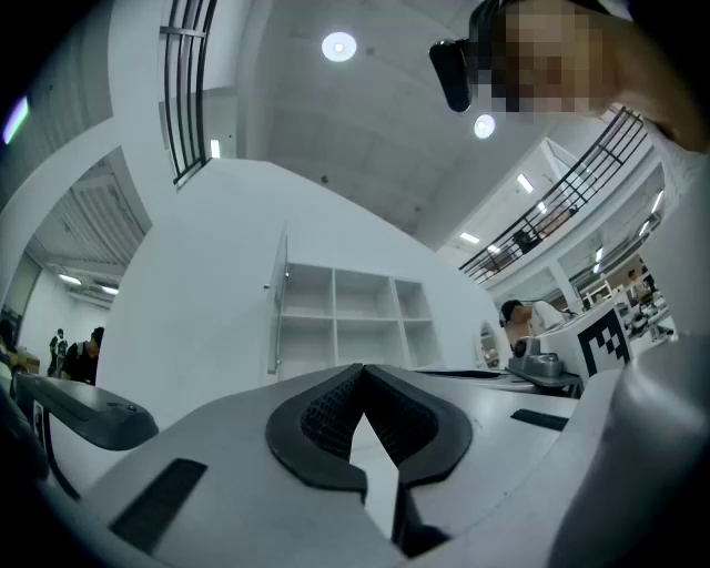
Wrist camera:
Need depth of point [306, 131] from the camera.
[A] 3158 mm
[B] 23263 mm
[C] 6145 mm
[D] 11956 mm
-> A
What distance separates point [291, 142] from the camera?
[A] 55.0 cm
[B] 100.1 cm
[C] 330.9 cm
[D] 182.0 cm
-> C
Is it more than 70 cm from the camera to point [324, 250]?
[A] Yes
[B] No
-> A
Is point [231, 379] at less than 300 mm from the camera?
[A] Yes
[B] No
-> B
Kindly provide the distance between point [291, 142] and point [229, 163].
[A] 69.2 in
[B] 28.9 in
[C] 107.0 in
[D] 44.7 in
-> C
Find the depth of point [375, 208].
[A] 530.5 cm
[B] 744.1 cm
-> A
